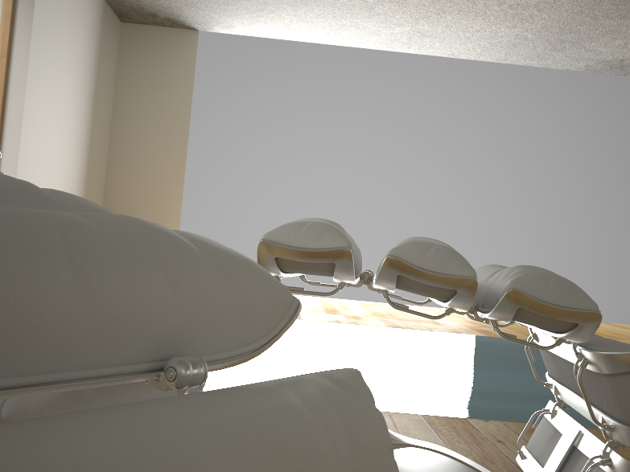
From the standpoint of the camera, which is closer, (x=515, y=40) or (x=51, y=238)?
(x=51, y=238)

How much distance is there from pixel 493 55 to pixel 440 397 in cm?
533

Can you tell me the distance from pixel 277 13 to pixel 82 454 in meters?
6.23

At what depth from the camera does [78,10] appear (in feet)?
18.5

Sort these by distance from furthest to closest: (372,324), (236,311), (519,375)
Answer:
(372,324), (519,375), (236,311)

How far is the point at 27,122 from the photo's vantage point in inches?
190

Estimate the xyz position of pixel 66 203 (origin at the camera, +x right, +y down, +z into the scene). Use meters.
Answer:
(-0.21, -0.03, 0.60)

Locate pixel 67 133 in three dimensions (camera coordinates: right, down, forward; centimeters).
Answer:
(-194, -80, 563)

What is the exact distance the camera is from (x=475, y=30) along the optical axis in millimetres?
6104

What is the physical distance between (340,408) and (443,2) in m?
5.53

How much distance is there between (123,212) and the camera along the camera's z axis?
22.4ft

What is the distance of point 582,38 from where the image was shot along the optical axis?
604 centimetres

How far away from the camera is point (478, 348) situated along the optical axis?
11.6ft

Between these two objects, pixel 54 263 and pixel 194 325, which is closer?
pixel 54 263

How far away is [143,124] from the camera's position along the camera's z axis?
6865 millimetres

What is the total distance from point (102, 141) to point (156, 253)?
256 inches

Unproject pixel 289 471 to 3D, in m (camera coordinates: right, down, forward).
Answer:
(-0.01, 0.12, 0.37)

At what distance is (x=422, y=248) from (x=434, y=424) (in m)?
0.93

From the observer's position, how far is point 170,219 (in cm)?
685

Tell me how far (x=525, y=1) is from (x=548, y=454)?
4.80 m

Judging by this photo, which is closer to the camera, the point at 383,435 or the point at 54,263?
the point at 54,263

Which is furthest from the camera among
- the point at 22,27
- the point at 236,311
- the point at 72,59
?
the point at 72,59

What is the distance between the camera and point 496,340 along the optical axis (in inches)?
160
